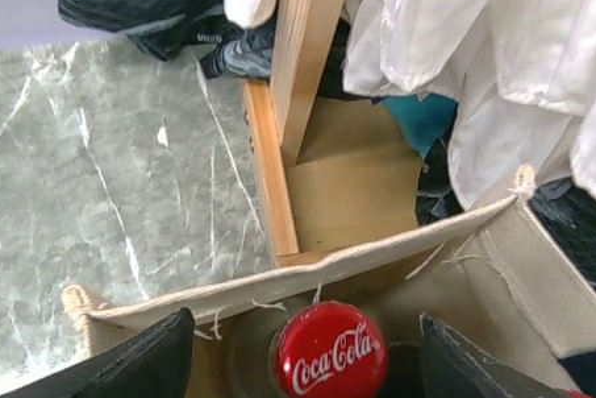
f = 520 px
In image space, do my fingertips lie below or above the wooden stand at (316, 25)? below
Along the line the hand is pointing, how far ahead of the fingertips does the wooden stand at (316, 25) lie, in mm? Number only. 161
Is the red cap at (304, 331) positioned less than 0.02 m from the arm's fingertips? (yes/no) no
